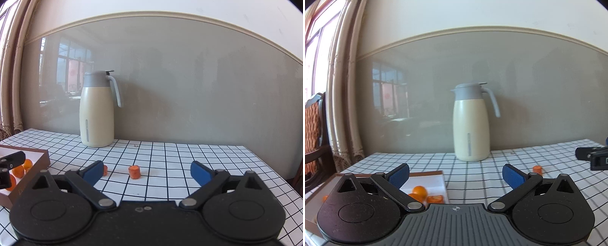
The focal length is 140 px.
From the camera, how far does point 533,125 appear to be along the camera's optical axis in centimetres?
57.5

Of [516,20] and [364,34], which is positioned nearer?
[516,20]

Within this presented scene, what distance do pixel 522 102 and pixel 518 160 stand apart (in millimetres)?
262

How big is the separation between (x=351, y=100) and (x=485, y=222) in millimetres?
782

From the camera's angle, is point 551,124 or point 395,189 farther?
point 551,124

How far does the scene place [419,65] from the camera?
1.934 feet

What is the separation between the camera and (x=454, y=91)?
50.2 centimetres

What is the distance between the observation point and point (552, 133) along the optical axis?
0.568 meters

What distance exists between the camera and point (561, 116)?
551 millimetres

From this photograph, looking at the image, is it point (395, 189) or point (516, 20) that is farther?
point (516, 20)

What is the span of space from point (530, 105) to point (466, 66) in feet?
1.102

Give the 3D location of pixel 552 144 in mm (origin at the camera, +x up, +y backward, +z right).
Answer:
(-64, -551, 447)

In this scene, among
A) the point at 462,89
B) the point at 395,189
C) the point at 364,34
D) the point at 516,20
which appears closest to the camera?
the point at 395,189

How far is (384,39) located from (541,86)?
0.849 meters

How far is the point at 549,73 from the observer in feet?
1.726

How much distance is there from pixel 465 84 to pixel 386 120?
17.22 inches

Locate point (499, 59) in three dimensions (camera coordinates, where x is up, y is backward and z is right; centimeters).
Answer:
(31.6, -54.7, 19.0)

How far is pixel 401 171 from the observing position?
11.7 cm

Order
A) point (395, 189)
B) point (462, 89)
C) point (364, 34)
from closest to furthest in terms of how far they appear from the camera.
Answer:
point (395, 189) < point (462, 89) < point (364, 34)

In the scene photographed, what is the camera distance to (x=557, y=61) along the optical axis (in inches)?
20.02

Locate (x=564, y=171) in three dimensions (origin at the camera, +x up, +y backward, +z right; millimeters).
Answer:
(-121, -315, 321)

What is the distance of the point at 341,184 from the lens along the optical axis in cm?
6.6

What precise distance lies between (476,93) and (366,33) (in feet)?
2.628
